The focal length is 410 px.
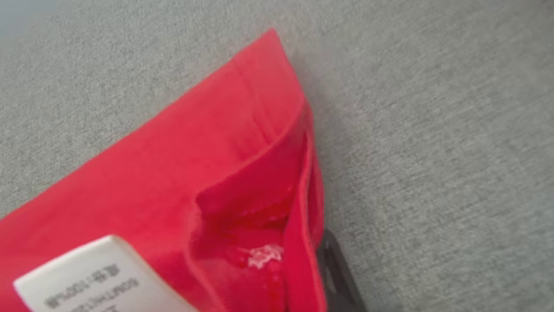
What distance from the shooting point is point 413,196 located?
4.29 inches

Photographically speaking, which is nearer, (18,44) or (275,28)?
(275,28)

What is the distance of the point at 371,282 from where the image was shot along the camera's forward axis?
103 millimetres

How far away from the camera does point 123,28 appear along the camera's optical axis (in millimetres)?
231

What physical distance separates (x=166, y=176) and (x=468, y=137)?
3.76 inches

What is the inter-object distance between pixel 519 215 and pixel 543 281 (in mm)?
17

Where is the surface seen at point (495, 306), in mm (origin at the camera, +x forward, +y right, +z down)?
(89, 51, 35)

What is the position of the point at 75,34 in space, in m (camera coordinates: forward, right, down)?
(0.261, -0.123, -0.072)

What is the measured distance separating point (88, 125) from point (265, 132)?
0.111m

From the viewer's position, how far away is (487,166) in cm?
10.4

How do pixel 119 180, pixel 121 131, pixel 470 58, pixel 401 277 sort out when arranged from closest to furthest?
1. pixel 401 277
2. pixel 470 58
3. pixel 119 180
4. pixel 121 131

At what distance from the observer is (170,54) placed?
19.4 centimetres

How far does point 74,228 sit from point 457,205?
0.130 m

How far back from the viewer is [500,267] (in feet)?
0.302

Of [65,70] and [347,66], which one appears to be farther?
[65,70]

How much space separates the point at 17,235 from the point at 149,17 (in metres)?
0.125

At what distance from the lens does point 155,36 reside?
8.21 inches

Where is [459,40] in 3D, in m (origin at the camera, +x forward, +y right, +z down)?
(0.125, 0.055, -0.035)

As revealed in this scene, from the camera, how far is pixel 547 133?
0.332ft

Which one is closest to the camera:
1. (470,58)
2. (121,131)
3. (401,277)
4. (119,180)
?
(401,277)

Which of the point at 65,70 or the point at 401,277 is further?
the point at 65,70

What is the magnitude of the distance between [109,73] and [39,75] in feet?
0.248

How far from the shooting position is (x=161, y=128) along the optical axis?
0.153m
